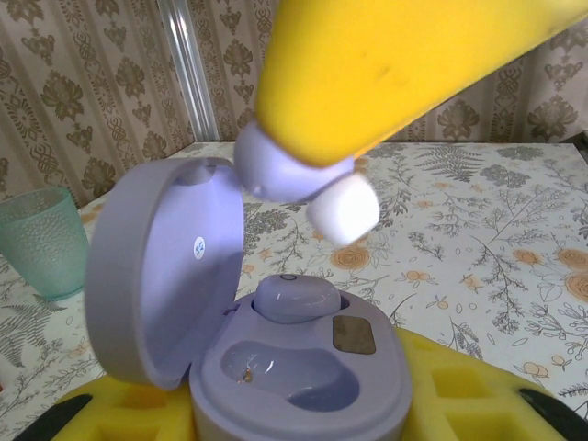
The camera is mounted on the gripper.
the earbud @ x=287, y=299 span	0.8 inches
